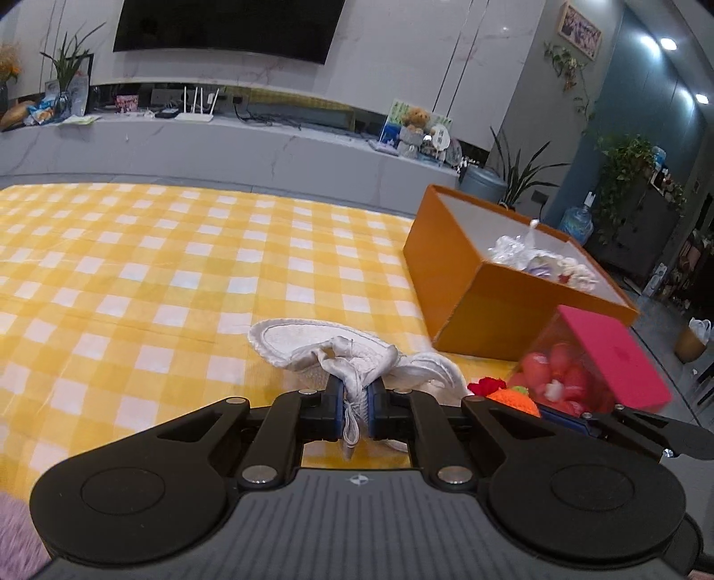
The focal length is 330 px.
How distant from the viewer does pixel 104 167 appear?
1283 millimetres

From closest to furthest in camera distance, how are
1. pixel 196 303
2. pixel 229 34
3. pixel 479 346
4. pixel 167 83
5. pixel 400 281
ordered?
pixel 196 303 → pixel 479 346 → pixel 400 281 → pixel 229 34 → pixel 167 83

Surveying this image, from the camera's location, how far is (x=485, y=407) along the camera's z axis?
0.091 m

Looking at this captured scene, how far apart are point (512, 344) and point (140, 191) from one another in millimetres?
579

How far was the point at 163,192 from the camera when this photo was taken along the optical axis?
44.8cm

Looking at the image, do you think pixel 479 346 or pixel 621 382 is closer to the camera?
pixel 621 382

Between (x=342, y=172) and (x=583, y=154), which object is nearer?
(x=342, y=172)

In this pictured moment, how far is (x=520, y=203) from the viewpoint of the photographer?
7.132ft

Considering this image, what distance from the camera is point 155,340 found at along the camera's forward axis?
244 millimetres

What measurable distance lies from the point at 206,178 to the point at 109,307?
1.484 m

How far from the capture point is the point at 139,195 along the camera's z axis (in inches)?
16.66

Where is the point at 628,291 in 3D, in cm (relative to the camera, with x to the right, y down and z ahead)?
(243.8, -6.2, 227.0)

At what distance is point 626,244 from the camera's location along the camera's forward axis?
2.165 meters

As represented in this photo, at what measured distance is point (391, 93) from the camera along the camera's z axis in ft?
5.242

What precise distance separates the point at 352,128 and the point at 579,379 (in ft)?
6.023

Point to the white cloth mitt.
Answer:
(312, 343)

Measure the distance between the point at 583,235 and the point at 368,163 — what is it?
1.744 m

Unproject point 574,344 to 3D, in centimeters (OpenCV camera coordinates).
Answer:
(18.0, 3.8, 23.4)

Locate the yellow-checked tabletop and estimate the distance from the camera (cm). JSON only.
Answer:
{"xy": [134, 276], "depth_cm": 29.2}
